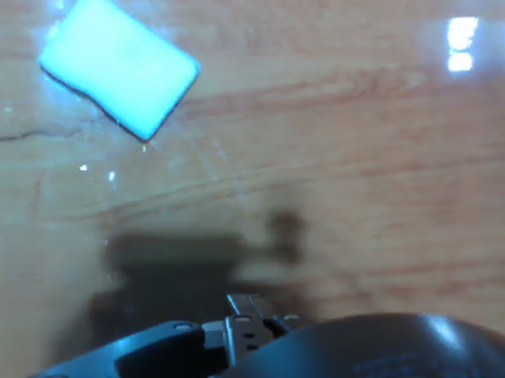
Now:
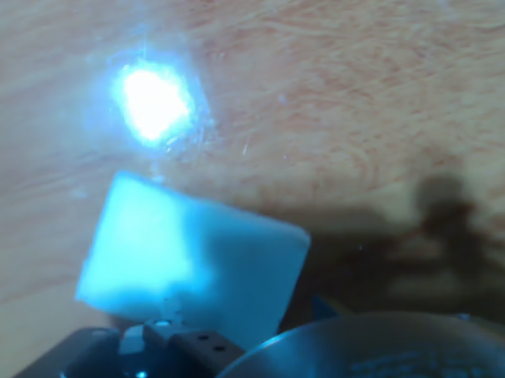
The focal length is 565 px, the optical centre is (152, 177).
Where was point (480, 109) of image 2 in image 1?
[332, 21]
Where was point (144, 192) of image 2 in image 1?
[103, 0]
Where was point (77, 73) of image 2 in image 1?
out of view
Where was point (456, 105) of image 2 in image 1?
[318, 14]
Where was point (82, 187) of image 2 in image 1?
out of view
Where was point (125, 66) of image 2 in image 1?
out of view
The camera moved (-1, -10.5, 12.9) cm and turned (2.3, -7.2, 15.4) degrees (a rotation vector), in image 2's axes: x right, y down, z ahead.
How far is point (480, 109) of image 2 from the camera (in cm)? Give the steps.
Match in image 1: (332, 21)
Lens distortion: small
Corrected for the turn = (332, 21) rotated by (-2.3, 7.2, -15.4) degrees = (363, -14)
Shift in y = -14 - 109 = -123 px
Pixels from centre = -14 - 177 = -191 px
Depth = (focal length * move down - pixels from centre * move ahead) / shift = (565 * (-10.5) - (-191) * 12.9) / (-123) = (-5932.5 - (-2463.9)) / (-123) = -3468.6 / (-123) = 28.2 cm
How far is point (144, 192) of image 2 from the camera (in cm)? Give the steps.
Match in image 1: (103, 0)
Lens distortion: small
Corrected for the turn = (103, 0) rotated by (-2.3, 7.2, -15.4) degrees = (132, 35)
Shift in y = 35 - 192 = -157 px
Pixels from centre = 35 - 177 = -142 px
Depth = (focal length * move down - pixels from centre * move ahead) / shift = (565 * (-10.5) - (-142) * 12.9) / (-157) = (-5932.5 - (-1831.8)) / (-157) = -4100.7 / (-157) = 26.1 cm
